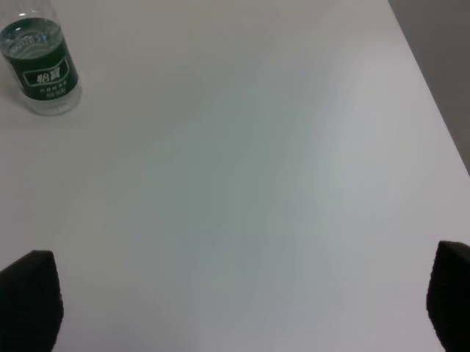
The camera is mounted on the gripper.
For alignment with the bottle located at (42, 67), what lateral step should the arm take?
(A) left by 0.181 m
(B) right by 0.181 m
(A) left by 0.181 m
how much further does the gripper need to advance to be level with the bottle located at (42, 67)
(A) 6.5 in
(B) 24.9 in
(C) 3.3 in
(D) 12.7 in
(D) 12.7 in
